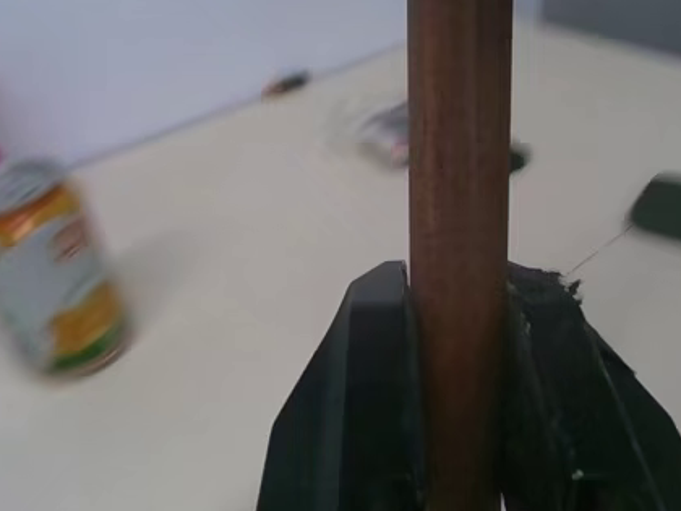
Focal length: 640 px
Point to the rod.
(461, 154)
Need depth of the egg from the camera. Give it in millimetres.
I'd need a view that shows the egg, and this one doesn't.
